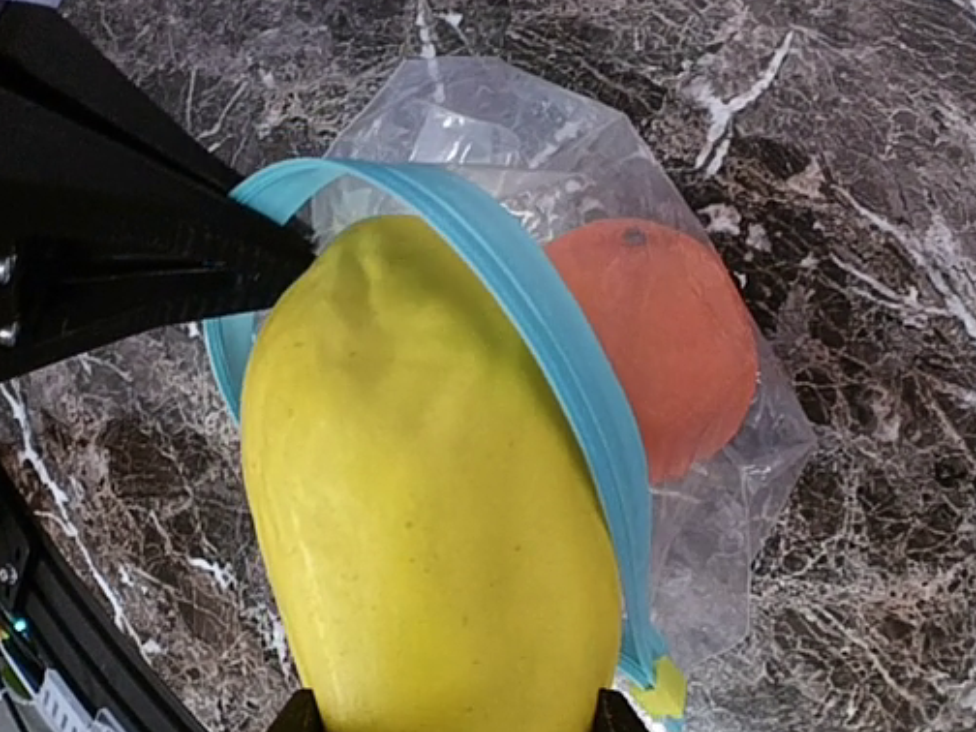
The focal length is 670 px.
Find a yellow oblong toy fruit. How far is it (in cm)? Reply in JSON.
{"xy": [438, 549], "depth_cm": 8.0}
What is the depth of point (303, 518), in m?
0.084
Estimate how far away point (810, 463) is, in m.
0.202
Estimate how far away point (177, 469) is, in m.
0.306
